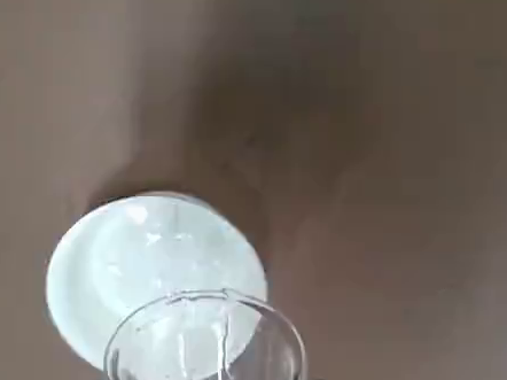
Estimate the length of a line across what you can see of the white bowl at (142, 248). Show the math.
Real size ≈ 11.3 cm
Opposite edges: (50, 309), (238, 230)
Size in the image = √((238 - 50)² + (309 - 230)²) = 204 px
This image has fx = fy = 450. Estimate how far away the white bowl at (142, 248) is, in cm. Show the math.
Distance = focal length · real size / size in the image = 450 · 11.3 / 204 = 24.9 cm
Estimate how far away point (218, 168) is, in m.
0.26
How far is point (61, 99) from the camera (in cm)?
23.7
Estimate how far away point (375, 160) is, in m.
0.26
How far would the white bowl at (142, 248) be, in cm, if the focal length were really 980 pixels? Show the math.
Distance = focal length · real size / size in the image = 980 · 11.3 / 204 = 54.3 cm
